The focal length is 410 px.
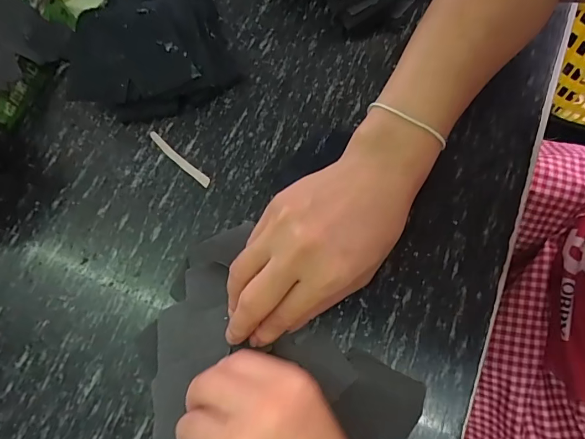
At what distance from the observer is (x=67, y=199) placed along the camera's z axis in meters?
0.326

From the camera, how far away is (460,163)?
0.983 ft

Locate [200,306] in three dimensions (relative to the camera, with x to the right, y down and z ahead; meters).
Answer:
(-0.060, 0.058, 0.280)

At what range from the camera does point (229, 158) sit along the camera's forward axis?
0.322 meters

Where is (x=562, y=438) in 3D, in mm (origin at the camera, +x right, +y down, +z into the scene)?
(259, 209, 382)

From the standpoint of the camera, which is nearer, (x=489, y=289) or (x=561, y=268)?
(x=489, y=289)

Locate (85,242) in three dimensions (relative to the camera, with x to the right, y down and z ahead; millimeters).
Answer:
(-150, 16, 313)

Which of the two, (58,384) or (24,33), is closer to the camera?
(58,384)

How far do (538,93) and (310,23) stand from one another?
19.7 cm

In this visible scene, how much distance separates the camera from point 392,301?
0.909 ft

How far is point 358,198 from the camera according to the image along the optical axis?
0.228 meters

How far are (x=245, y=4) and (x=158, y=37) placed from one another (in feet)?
0.287

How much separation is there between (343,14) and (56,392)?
1.147ft

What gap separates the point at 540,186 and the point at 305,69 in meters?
0.255

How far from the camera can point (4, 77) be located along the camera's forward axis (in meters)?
0.335

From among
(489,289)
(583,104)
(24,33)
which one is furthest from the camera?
(583,104)

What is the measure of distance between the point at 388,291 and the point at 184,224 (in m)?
0.155

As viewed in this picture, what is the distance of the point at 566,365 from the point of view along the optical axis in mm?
395

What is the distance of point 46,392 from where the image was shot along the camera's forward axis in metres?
0.285

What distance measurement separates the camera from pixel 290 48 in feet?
1.133

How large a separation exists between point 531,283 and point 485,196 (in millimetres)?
163

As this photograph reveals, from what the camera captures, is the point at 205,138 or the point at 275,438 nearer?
the point at 275,438

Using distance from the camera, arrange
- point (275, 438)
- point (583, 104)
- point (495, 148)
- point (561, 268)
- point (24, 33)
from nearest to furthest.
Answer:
point (275, 438)
point (495, 148)
point (24, 33)
point (561, 268)
point (583, 104)
